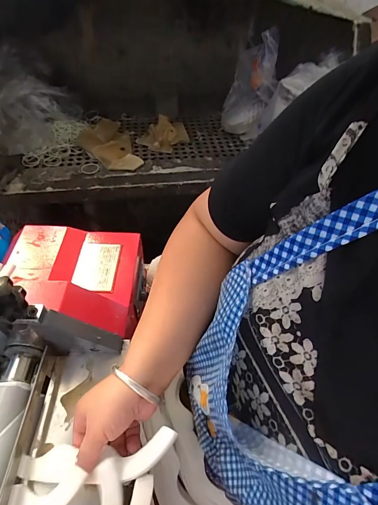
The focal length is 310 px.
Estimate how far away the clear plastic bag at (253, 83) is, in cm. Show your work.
Endpoints: (273, 27), (238, 135)
Physical size: about 31.8 cm
Size in the image = sqrt((273 - 238)^2 + (135 - 27)^2) = 114 px
Depth = focal length * physical size / size in the image = 310 * 31.8 / 114 = 86.5 cm
